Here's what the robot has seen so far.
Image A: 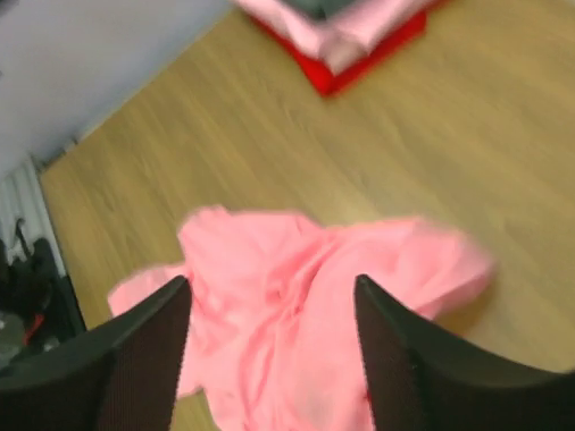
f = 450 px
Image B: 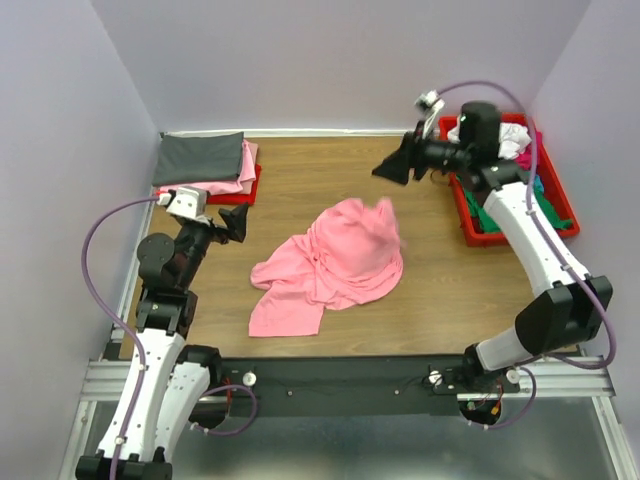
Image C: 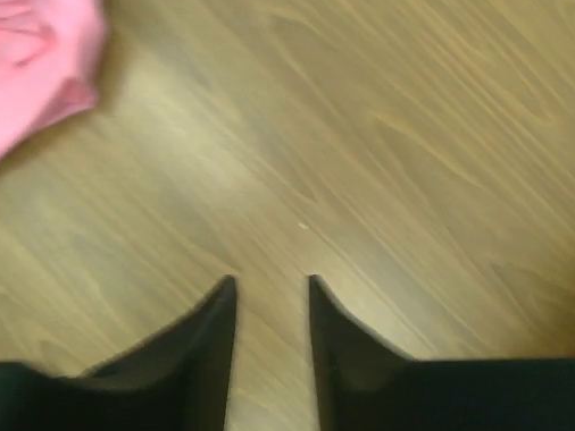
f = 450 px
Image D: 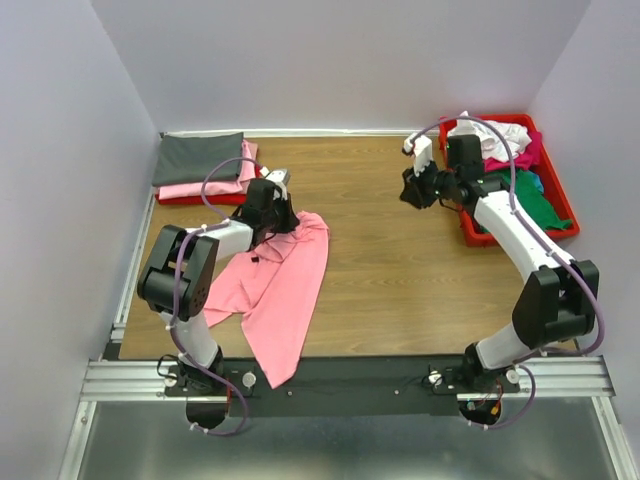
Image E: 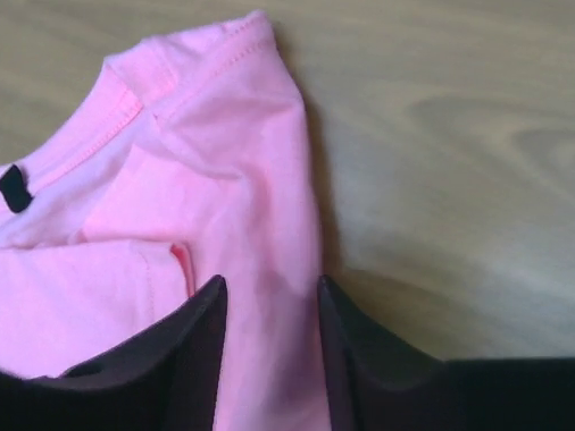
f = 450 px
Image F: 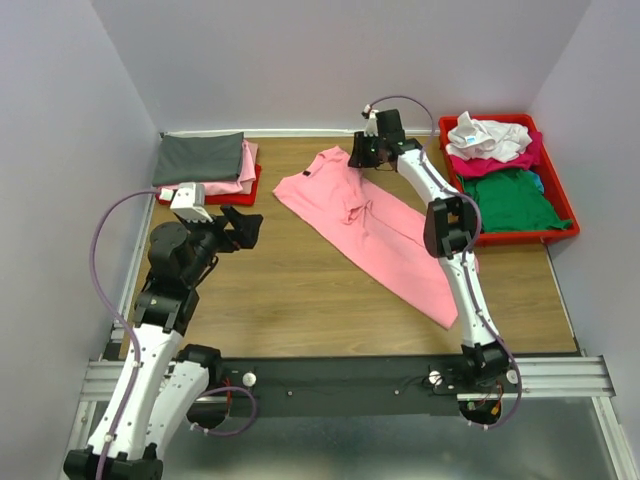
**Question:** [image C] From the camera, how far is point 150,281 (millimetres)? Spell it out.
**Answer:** Three hundred thirteen millimetres.

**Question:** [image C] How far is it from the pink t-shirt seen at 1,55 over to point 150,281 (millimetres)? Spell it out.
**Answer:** One hundred eighty millimetres.

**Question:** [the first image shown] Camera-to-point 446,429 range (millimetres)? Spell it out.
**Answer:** Sixty-two millimetres.

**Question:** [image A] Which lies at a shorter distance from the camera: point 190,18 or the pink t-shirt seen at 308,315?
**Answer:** The pink t-shirt seen at 308,315.

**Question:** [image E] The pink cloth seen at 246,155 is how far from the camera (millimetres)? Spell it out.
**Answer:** One hundred sixty-eight millimetres.

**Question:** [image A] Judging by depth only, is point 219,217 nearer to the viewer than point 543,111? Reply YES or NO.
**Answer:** NO.

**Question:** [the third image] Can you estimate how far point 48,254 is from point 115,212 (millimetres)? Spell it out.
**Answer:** Fifty-six millimetres.

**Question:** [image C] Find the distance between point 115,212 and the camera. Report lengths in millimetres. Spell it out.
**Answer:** Three hundred sixteen millimetres.

